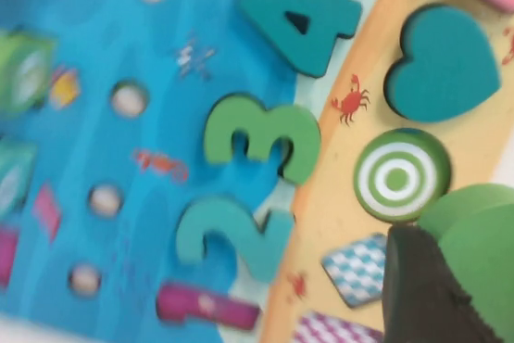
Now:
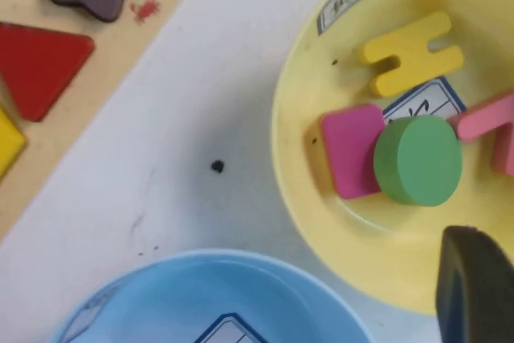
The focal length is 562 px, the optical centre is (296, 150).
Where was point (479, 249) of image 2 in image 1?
on the gripper
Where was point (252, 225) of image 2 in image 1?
out of view
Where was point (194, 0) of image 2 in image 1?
out of view
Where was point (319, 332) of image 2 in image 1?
out of view
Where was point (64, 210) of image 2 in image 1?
out of view
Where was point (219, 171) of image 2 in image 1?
out of view
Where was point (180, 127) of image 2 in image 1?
out of view
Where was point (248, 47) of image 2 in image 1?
out of view
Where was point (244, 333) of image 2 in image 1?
out of view
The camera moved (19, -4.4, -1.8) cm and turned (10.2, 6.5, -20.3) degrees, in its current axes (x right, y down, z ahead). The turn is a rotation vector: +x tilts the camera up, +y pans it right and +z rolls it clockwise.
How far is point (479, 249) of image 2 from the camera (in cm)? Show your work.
Same point in image 1: it moves with the camera, so can't triangulate
Depth by eye ≈ 10.1 cm
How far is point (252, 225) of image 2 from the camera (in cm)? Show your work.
Same point in image 1: out of view, so can't triangulate
Depth by eye ≈ 23.1 cm
